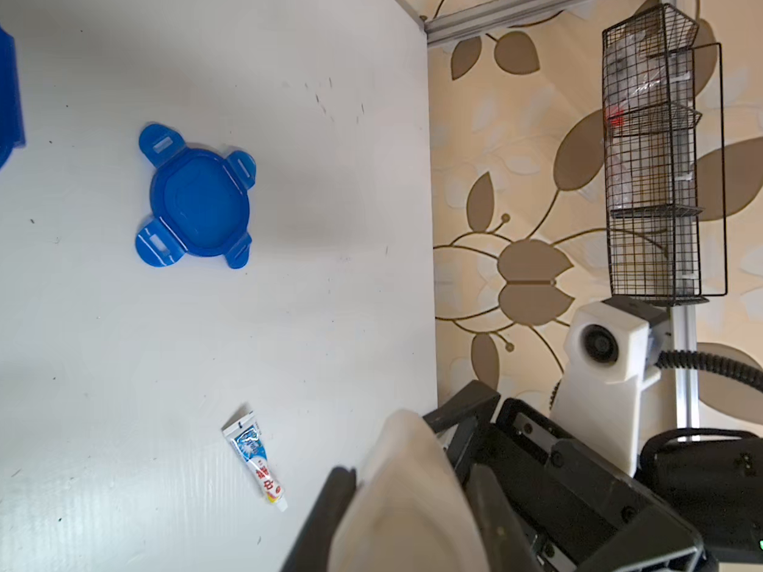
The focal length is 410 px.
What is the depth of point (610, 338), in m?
0.222
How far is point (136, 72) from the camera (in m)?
0.305
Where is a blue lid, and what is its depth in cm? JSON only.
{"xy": [200, 203], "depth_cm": 34.1}
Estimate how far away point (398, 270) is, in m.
0.645
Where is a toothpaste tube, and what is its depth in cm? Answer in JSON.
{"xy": [240, 432], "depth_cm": 37.5}
